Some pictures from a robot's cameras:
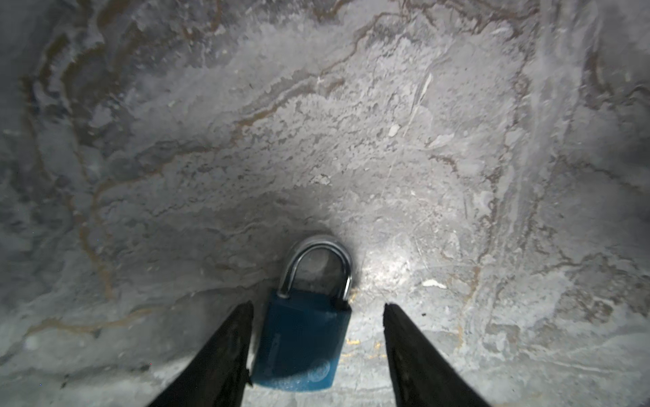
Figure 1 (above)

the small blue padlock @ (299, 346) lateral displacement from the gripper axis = 0.8 cm to the left
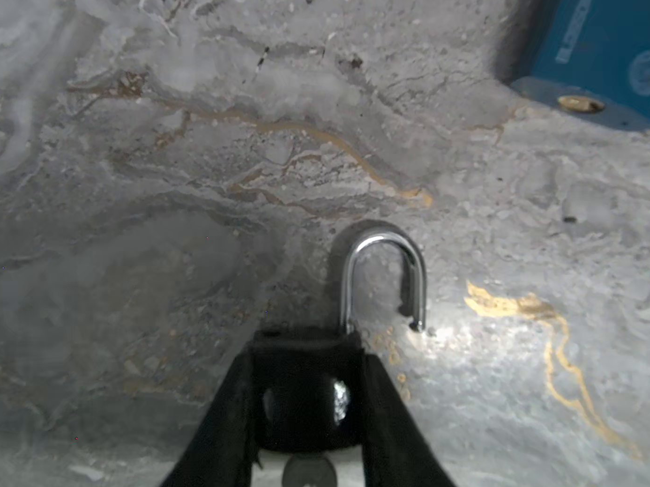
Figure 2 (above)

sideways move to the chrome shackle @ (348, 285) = 1.3 cm to the right
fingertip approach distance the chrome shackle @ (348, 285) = 1.6 cm
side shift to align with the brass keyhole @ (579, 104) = 7.7 cm to the right
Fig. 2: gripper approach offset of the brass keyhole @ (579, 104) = 2.7 cm
